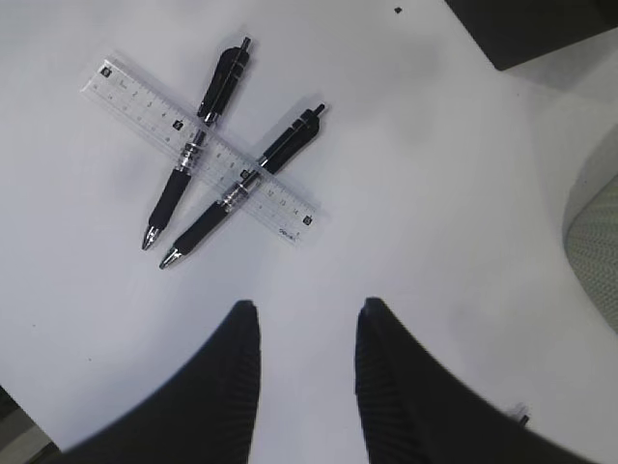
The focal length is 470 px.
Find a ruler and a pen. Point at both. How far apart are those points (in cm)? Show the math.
Ruler: at (121, 87), depth ≈ 29.2 cm
Pen: at (303, 130), depth ≈ 30.5 cm
Difference in the image plane ≈ 11.4 cm
Depth difference = 30.5 - 29.2 = 1.3 cm
Total distance = sqrt(difference in the image plane^2 + depth difference^2) = sqrt(11.4^2 + 1.3^2) = 11.5 cm
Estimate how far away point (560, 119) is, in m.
0.34
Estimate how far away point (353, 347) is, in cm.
32.8
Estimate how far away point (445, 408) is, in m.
0.07
